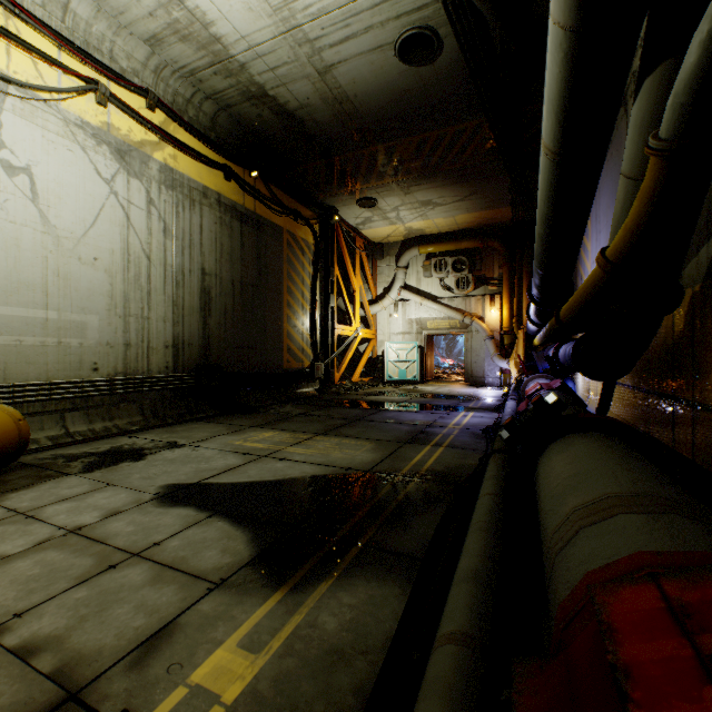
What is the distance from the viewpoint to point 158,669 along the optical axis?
60.0 inches

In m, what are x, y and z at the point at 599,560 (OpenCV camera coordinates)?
(0.77, 0.65, 1.12)

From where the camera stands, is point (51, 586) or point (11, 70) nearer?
point (51, 586)

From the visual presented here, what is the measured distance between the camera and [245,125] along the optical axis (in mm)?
8977

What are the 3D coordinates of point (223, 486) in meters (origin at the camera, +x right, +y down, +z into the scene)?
(-1.36, 1.34, 3.65)

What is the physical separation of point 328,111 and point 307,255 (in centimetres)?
471

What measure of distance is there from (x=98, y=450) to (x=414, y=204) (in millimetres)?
12631

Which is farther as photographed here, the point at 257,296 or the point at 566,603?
the point at 257,296

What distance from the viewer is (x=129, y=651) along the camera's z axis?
5.30 feet

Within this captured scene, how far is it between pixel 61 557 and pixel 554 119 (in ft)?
15.1

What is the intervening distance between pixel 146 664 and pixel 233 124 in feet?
34.2

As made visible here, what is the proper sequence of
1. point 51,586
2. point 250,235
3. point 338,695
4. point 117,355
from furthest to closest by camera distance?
point 250,235, point 117,355, point 51,586, point 338,695

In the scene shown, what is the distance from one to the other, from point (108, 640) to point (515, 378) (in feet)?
43.5

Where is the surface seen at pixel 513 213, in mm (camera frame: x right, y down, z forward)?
(6408, -5820, 14492)

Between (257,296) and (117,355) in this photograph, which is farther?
(257,296)

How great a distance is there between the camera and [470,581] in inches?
64.0

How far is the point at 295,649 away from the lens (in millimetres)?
1627

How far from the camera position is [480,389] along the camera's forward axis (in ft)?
46.1

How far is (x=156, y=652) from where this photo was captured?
5.28ft

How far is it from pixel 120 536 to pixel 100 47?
8.21 metres

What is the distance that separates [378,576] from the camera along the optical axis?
2.16 metres

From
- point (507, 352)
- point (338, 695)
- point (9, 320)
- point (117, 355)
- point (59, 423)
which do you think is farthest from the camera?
point (507, 352)

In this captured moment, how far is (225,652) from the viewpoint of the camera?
5.28 ft
